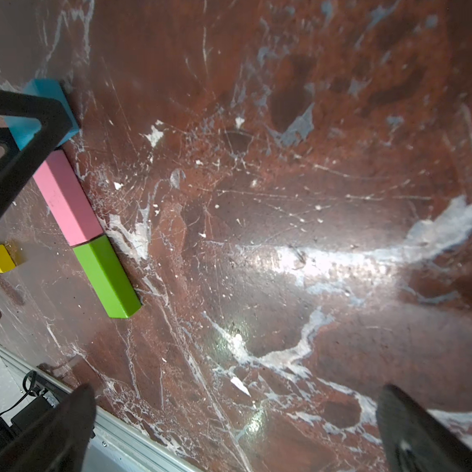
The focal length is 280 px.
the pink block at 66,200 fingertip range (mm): 169
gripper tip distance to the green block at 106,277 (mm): 147
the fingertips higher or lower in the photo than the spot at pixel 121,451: higher
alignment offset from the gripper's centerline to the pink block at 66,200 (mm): left 117 / up 20
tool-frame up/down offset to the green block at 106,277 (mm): down 31
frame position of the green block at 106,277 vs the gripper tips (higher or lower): higher
